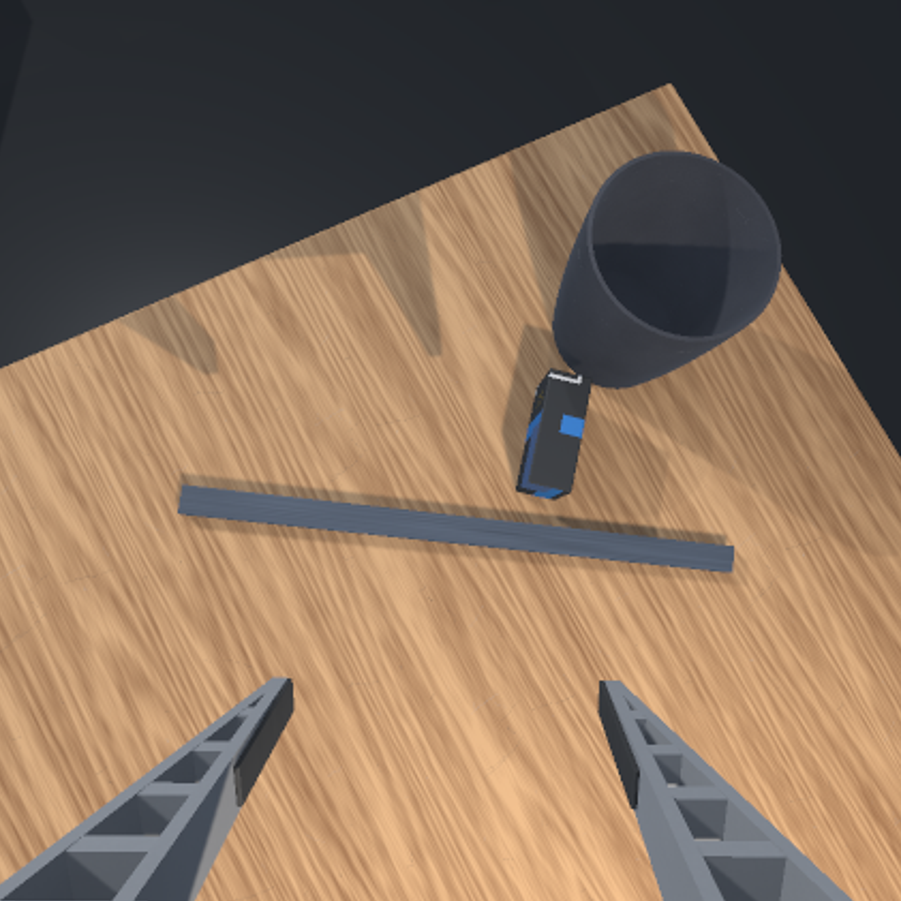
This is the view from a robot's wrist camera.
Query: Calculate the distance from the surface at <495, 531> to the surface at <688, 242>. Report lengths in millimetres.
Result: 174
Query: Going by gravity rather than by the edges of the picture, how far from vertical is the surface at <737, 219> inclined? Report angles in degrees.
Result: 2
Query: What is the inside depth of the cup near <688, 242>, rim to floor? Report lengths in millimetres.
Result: 82
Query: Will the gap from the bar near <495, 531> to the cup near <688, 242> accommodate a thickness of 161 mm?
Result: No
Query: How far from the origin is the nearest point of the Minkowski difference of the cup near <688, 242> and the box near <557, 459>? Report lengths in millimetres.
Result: 8
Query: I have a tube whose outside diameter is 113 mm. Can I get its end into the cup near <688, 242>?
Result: No
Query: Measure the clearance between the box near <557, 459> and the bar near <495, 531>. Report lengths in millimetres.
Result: 14
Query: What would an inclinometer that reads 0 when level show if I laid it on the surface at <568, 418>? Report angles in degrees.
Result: 0
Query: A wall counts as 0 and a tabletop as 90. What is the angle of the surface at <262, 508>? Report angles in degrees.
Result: 90
